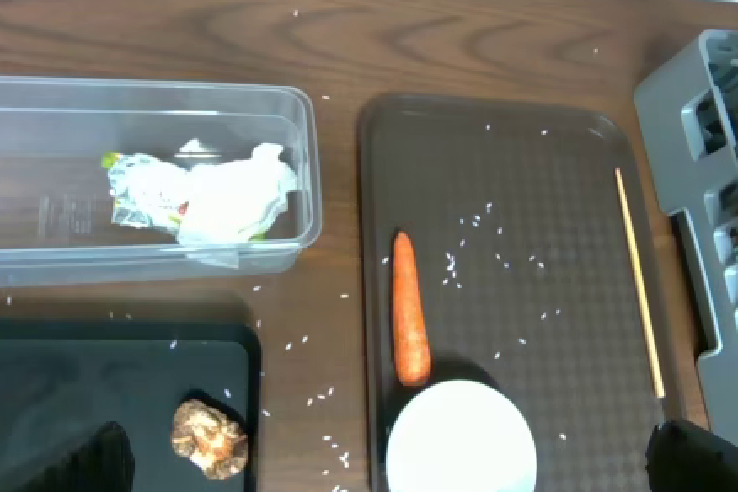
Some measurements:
<question>Fingertips to the black tray seen at (4, 391), what's the distance?
1) 7.2 in
2) 11.0 in
3) 16.8 in</question>
<answer>3)</answer>
